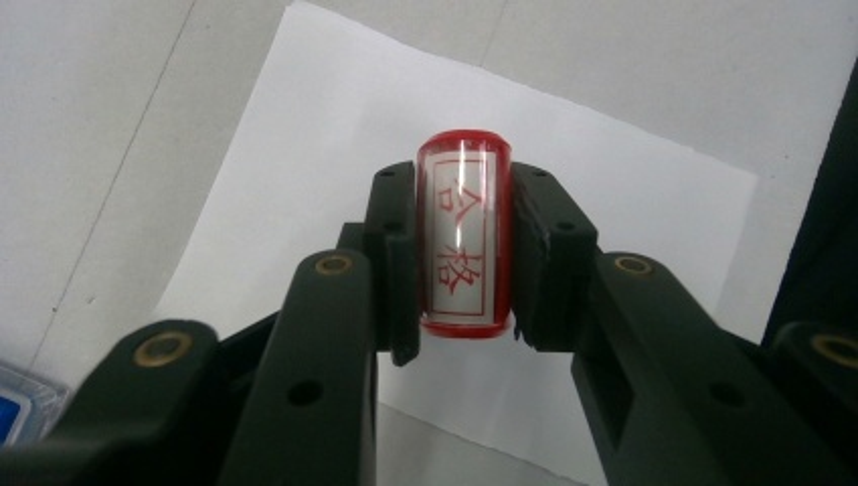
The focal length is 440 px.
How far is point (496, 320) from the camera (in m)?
0.10
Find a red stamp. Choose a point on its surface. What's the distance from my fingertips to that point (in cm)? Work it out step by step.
Where the fingertips would meet: at (448, 224), depth ≈ 10.8 cm
Red stamp: at (462, 241), depth ≈ 10.1 cm
Ahead = object depth - fingertip depth = 10.1 - 10.8 = -0.7 cm
Right of the fingertips ≈ 0.3 cm
Down from the fingertips ≈ 0.4 cm
Straight-line distance = sqrt(ahead^2 + right^2 + down^2) = sqrt((-0.7)^2 + 0.3^2 + 0.4^2) = 0.9 cm
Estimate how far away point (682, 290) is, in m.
0.07
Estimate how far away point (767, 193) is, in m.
0.13
